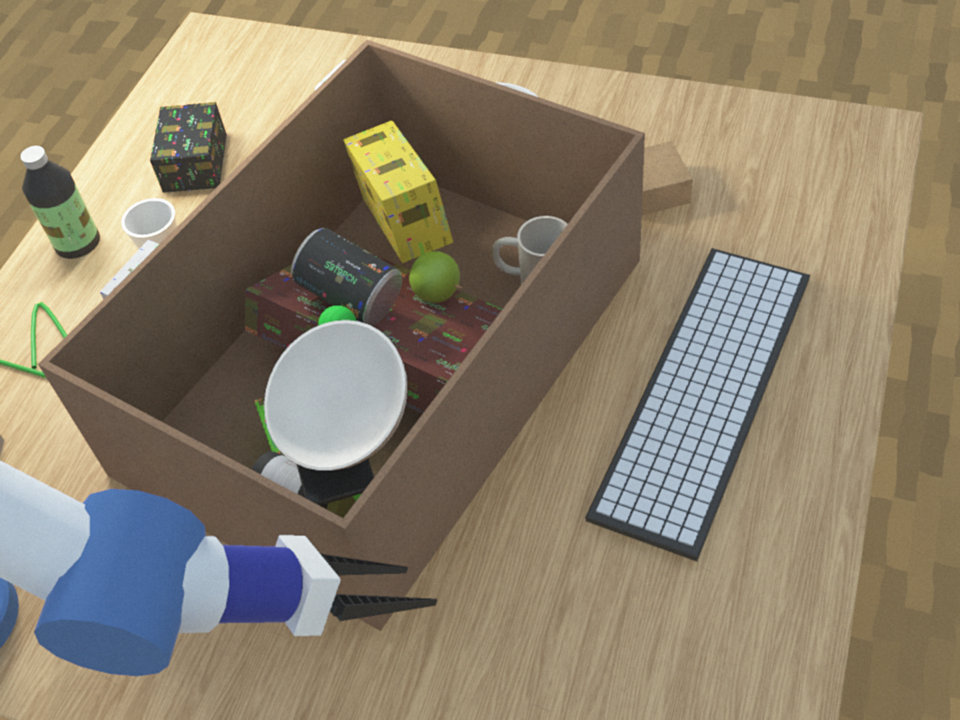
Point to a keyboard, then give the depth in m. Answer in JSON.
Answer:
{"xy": [699, 405], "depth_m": 1.371}

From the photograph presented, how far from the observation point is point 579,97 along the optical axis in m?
1.746

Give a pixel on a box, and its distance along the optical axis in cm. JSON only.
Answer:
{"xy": [399, 191], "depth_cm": 135.0}

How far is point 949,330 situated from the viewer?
229.5 cm

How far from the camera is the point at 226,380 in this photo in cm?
146.9

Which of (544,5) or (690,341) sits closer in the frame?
(690,341)

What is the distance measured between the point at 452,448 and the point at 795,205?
0.647m

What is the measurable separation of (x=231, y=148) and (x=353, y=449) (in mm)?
707

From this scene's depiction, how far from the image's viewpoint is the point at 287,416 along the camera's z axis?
1.233m

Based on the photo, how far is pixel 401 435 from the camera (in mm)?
1396

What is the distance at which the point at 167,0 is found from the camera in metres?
3.186

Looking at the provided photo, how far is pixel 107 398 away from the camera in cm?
118.9

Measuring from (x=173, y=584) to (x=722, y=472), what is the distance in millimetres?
663

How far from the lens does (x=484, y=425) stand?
1.280 m

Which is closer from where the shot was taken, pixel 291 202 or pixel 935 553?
pixel 291 202

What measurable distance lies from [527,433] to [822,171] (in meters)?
0.585

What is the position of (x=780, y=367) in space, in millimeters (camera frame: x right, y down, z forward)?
(363, 9, 1415)

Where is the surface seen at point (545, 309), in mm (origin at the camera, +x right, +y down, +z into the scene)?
(73, -56, 1305)

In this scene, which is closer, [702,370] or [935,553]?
[702,370]
